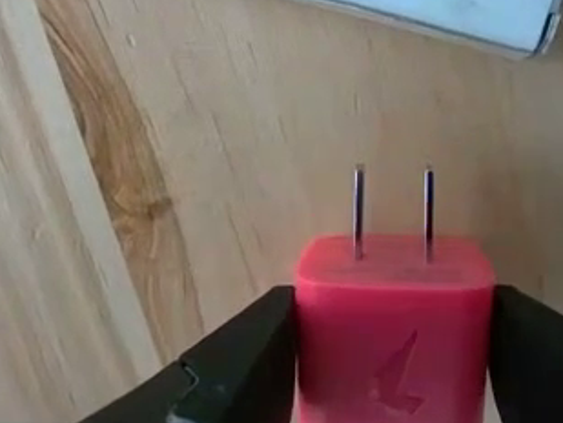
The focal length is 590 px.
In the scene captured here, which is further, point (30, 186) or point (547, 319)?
point (30, 186)

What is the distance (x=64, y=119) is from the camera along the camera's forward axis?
0.444ft

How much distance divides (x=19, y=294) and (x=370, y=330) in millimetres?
94

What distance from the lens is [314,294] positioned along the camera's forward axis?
3.62 inches

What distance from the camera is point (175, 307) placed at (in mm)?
138

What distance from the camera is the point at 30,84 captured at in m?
0.14

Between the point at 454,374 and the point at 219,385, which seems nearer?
the point at 219,385

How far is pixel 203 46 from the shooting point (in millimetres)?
125

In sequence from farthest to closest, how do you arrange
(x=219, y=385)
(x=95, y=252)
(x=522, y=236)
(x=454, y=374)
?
(x=95, y=252) → (x=522, y=236) → (x=454, y=374) → (x=219, y=385)

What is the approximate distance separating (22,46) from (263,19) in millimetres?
54

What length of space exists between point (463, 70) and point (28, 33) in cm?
9.3

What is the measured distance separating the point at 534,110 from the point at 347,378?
64mm

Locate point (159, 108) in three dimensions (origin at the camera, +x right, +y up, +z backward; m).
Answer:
(-0.026, 0.022, -0.130)

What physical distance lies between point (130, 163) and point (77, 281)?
32 mm

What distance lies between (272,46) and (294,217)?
0.117 ft

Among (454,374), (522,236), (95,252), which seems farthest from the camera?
(95,252)

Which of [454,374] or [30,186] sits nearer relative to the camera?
[454,374]

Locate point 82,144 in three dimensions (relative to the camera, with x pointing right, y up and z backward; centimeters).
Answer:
(-4.3, 1.5, -13.6)

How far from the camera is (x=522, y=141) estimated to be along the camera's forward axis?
0.372 ft

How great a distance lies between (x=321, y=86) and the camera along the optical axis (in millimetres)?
121

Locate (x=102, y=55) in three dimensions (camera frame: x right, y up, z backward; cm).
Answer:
(-3.7, 3.3, -13.0)

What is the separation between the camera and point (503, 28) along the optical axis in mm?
94

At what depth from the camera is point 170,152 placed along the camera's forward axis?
0.431 feet
